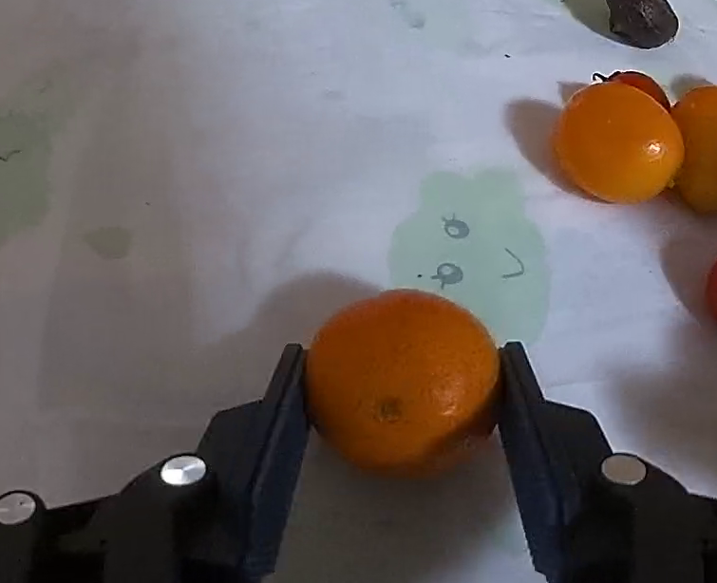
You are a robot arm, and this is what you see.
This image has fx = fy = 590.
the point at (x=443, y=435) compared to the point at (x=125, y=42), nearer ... the point at (x=443, y=435)
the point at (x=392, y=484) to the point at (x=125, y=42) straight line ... 0.193 m
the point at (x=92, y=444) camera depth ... 0.125 m
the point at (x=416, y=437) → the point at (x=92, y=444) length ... 0.076 m
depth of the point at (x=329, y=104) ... 0.191 m
